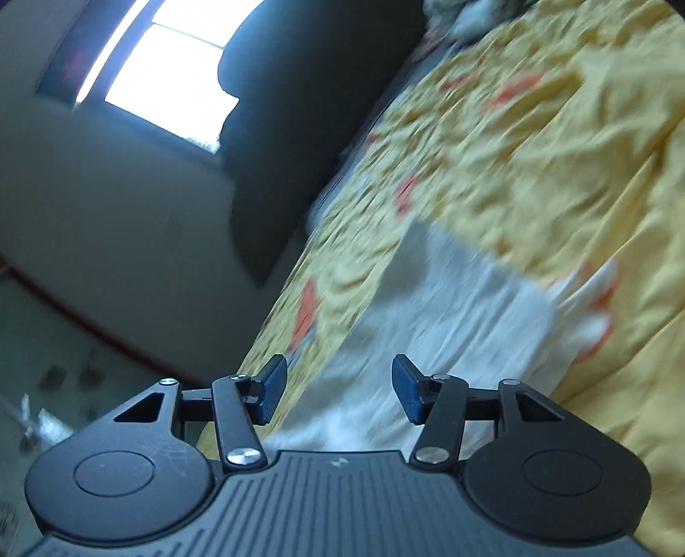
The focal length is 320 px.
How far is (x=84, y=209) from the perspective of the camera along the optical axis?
50.32 inches

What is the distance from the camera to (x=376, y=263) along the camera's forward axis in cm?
34.5

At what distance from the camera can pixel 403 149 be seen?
0.44 meters

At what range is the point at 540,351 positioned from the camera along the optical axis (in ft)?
0.38

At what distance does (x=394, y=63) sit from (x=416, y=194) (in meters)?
1.32

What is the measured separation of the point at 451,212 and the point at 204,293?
1.51 meters

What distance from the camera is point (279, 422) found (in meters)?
0.37

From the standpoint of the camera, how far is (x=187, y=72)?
3.877 ft

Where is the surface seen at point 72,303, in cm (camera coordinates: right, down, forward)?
(-160.4, 9.1, 141.6)

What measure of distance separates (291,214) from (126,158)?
3.033ft

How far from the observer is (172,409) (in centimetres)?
6.8

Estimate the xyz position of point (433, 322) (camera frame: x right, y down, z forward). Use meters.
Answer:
(0.059, 0.022, 0.197)

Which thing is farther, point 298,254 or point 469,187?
point 298,254

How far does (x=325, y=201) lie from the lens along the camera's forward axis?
1077 mm

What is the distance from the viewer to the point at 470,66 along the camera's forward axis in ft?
1.19

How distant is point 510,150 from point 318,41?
1420 millimetres

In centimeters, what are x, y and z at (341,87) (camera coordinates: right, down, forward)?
(0.1, -90.6, 124.3)

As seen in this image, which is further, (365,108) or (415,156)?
(365,108)

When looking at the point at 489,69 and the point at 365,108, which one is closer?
the point at 489,69

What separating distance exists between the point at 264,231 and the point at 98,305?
1105mm

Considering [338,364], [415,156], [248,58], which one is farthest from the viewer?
[248,58]

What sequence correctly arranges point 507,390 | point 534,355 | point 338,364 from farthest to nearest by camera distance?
point 338,364 > point 534,355 > point 507,390

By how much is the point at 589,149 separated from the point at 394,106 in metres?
0.62
